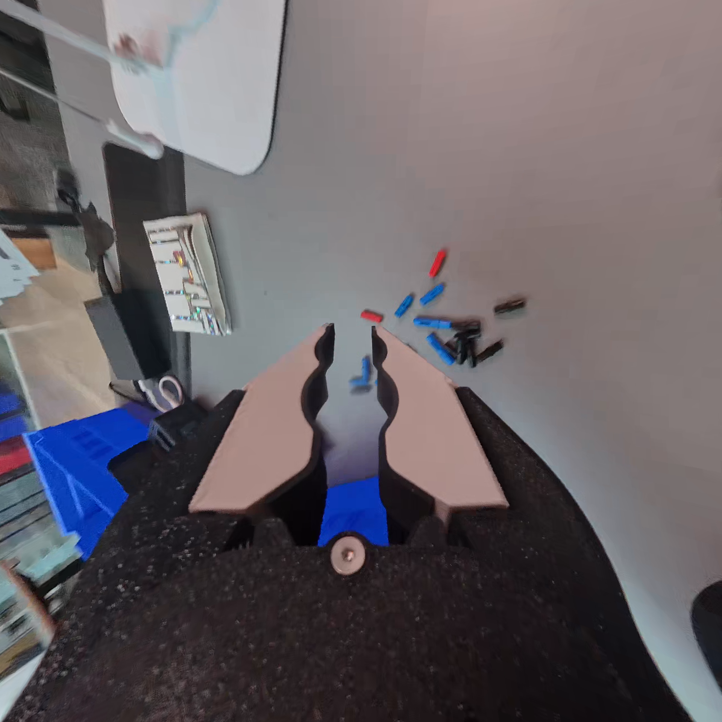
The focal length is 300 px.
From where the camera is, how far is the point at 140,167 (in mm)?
273

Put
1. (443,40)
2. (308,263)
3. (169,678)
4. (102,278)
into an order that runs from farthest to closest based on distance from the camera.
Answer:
(102,278)
(308,263)
(443,40)
(169,678)

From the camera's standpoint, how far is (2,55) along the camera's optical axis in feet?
4.696

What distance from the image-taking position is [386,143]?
0.173 meters

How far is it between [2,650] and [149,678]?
25.432ft

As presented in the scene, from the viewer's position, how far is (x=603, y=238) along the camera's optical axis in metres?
0.144

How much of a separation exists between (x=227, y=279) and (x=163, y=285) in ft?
0.270

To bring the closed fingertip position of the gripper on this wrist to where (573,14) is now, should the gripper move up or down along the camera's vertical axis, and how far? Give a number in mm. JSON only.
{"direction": "up", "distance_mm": 127}

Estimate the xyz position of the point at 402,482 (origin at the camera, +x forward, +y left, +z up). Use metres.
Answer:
(0.069, -0.010, -0.028)

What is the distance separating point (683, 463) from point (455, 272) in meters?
0.156

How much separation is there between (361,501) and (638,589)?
0.596ft

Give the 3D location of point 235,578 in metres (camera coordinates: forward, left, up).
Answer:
(0.049, 0.020, -0.035)

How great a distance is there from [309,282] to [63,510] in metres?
0.560

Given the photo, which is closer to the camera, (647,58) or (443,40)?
(647,58)

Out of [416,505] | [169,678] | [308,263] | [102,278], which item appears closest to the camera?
[169,678]

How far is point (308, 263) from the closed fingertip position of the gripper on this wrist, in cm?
10.1

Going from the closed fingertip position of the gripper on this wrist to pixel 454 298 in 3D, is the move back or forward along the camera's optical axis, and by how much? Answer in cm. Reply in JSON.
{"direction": "forward", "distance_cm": 3.2}

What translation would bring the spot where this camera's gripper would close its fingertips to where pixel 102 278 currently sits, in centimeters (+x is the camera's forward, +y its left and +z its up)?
(19.1, 29.3, 7.9)

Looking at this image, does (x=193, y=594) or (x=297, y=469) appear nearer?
(x=193, y=594)

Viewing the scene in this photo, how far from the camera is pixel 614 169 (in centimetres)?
13.4

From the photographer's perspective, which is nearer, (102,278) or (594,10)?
(594,10)

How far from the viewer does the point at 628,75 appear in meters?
0.122

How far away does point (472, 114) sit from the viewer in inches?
5.91

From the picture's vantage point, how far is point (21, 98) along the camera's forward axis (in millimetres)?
1483

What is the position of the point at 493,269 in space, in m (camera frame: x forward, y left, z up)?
(0.170, -0.074, 0.052)

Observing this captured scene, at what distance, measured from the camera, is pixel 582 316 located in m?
0.158

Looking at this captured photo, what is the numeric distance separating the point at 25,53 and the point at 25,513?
4.949 meters
